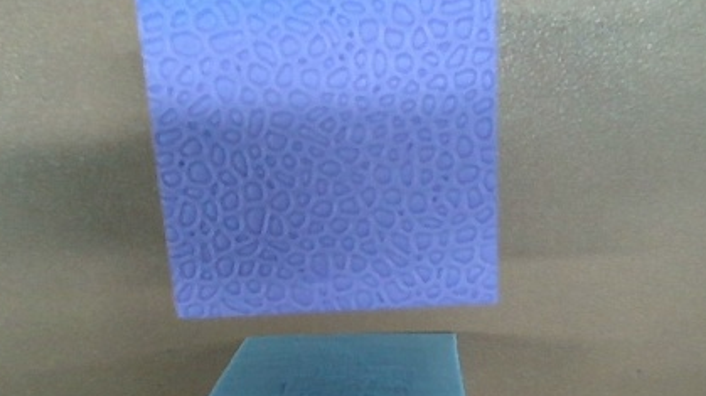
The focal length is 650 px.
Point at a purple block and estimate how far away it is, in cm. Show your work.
Position in the image: (324, 108)
Edge pixels: (156, 147), (496, 131)
Size in pixels = √((496 − 156)² + (147 − 131)²) = 340 px
Actual size ≈ 9.1 cm
Distance = focal length × actual size / size in pixels = 650 × 9.1 / 340 = 17.4 cm
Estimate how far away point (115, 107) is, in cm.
16.9
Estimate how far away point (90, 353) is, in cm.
18.8
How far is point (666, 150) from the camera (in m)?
0.172
